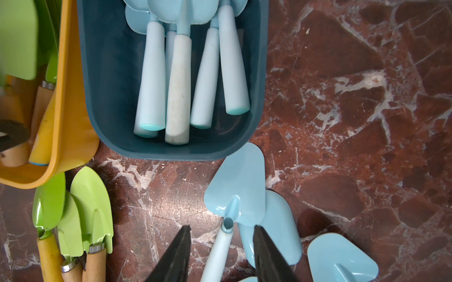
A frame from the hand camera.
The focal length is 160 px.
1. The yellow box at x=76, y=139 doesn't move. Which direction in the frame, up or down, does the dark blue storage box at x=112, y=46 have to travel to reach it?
down
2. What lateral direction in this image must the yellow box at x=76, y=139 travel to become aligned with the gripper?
right
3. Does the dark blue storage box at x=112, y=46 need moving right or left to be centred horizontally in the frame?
right
